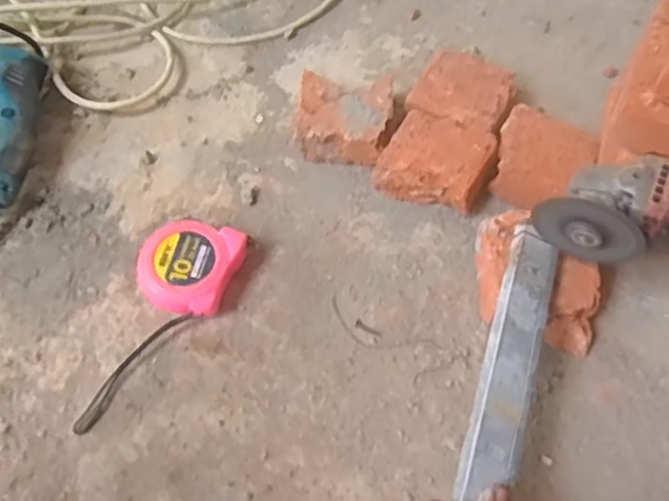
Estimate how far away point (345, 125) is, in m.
0.694
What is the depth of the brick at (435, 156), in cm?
68.7
